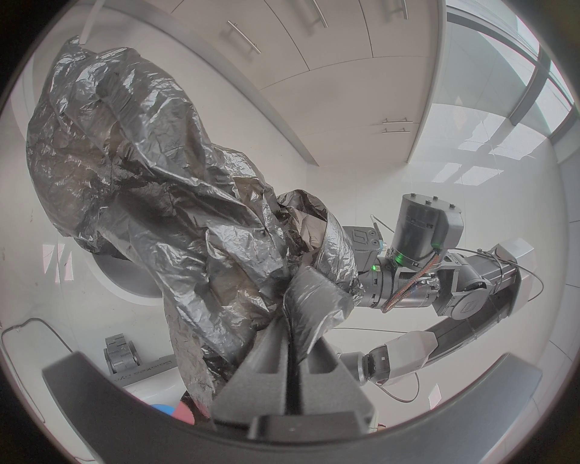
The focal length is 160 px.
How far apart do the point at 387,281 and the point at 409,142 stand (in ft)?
3.208

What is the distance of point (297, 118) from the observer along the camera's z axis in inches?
26.39

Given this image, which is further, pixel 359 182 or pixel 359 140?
pixel 359 182

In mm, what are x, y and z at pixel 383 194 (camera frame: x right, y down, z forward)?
(640, -260, 963)

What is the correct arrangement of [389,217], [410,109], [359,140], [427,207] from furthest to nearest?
[389,217], [359,140], [410,109], [427,207]

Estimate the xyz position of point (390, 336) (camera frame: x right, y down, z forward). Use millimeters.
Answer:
(702, 731, 859)

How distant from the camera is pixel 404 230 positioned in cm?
12.0

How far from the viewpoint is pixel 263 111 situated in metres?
0.686

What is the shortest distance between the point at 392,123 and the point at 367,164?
1.454ft

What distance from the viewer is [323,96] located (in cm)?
51.1

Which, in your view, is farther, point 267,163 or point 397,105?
point 267,163

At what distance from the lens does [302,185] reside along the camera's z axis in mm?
1184

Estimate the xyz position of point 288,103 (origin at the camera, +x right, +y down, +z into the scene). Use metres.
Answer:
(-0.010, -0.568, 0.570)

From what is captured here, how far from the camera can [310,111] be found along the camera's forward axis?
0.609 meters

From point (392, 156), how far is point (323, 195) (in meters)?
0.570

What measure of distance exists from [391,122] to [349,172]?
20.41 inches

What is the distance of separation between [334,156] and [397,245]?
1.049 m

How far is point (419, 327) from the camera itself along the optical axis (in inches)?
30.18

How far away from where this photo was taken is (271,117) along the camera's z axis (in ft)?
2.389

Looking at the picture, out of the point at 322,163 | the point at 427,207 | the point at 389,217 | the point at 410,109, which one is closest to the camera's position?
the point at 427,207

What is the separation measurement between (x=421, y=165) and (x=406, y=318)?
3.430 feet

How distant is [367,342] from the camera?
923mm

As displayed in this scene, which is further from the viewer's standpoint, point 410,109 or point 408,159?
point 408,159
